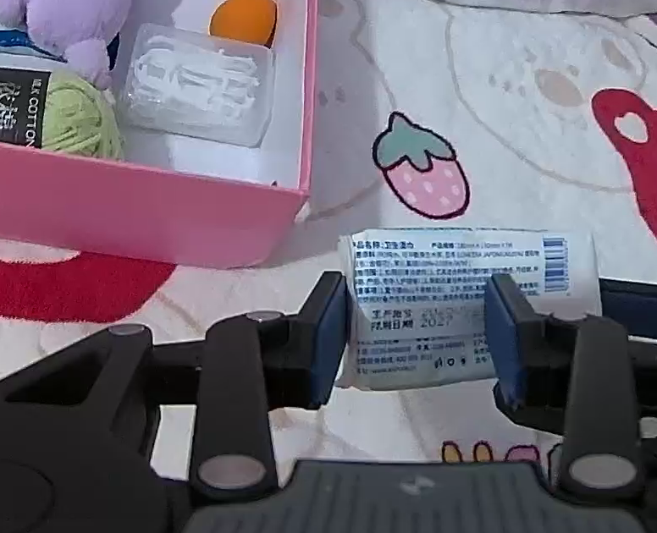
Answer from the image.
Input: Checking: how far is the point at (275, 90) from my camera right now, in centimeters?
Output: 37.0 centimeters
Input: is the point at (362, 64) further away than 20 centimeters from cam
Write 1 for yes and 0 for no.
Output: 1
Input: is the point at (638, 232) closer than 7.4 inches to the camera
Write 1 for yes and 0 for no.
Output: 0
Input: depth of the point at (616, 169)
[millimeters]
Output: 473 millimeters
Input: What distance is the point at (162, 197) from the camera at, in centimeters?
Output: 27.1 centimeters
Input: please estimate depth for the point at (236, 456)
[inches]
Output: 2.7 inches
